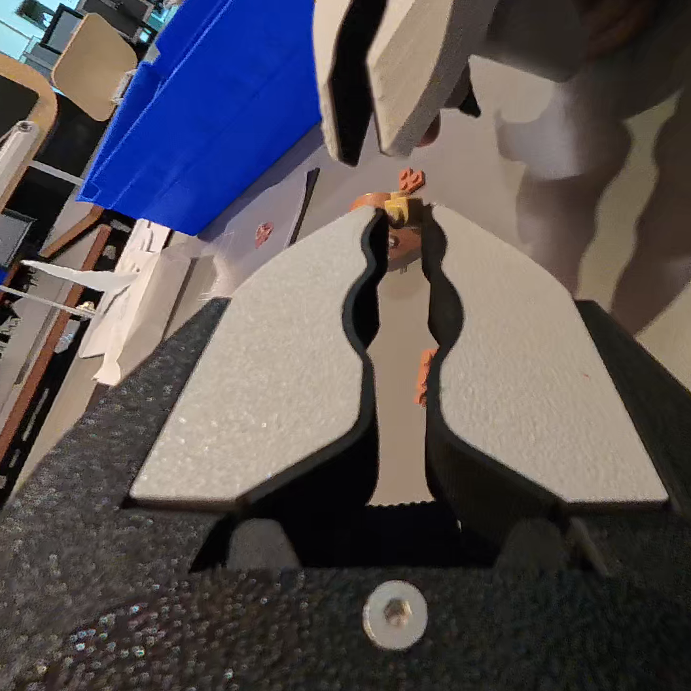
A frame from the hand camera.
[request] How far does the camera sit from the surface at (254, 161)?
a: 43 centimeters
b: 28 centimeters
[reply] a
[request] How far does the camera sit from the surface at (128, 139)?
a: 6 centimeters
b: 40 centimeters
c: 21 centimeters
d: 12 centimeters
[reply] b
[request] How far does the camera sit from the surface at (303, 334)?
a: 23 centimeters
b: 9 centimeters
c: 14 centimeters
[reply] b
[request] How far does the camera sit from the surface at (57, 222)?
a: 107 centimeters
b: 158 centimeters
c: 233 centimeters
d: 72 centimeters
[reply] c
